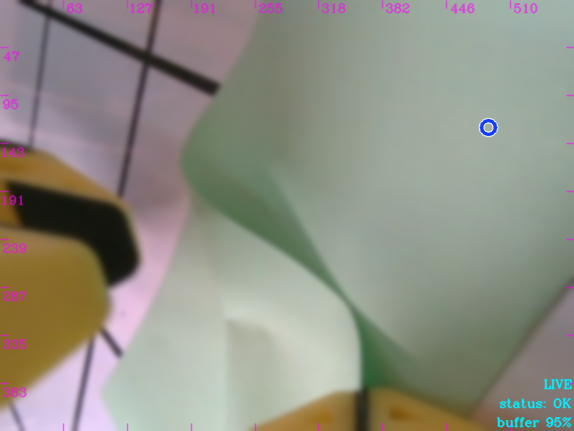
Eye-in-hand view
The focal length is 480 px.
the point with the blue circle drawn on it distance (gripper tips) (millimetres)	59
